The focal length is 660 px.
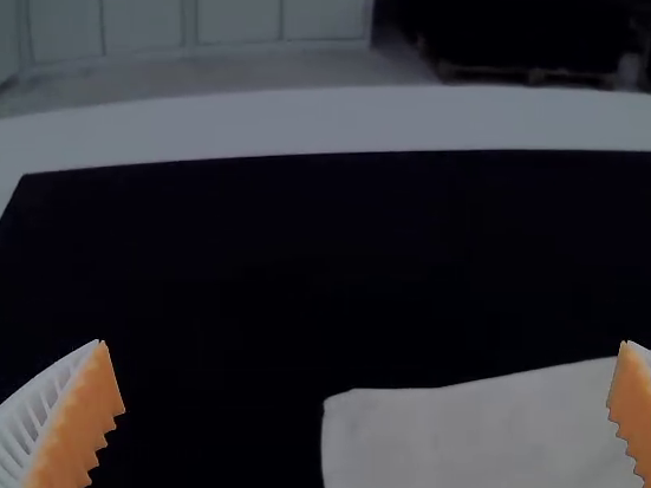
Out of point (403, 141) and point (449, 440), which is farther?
point (403, 141)

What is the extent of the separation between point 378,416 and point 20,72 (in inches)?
138.04

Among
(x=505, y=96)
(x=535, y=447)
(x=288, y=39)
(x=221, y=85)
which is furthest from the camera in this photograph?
(x=288, y=39)

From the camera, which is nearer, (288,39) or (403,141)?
(403,141)

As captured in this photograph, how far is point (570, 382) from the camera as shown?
1.581ft

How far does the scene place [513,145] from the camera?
85.2 cm

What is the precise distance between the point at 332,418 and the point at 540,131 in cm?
61.6

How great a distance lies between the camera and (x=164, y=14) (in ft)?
10.474

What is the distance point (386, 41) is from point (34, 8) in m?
2.088

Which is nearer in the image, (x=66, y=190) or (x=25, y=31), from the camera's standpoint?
(x=66, y=190)

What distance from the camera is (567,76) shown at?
318.3 cm

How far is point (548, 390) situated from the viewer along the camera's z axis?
475mm

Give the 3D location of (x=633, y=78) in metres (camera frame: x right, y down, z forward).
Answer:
(1.795, -0.988, 3.348)

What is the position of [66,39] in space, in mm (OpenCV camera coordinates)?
(-1468, -1138, 3173)

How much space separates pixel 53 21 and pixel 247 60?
45.90 inches

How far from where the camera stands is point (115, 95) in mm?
2957

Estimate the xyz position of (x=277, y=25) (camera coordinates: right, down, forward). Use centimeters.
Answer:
(-27.4, -117.3, 331.7)

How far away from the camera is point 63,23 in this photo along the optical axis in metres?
3.114

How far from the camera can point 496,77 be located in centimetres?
318.9

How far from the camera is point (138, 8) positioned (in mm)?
3144

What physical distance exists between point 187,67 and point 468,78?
1459 millimetres

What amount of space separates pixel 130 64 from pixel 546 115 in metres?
2.872

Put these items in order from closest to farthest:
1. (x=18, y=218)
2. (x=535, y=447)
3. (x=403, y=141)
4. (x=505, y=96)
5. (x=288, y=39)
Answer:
1. (x=535, y=447)
2. (x=18, y=218)
3. (x=403, y=141)
4. (x=505, y=96)
5. (x=288, y=39)
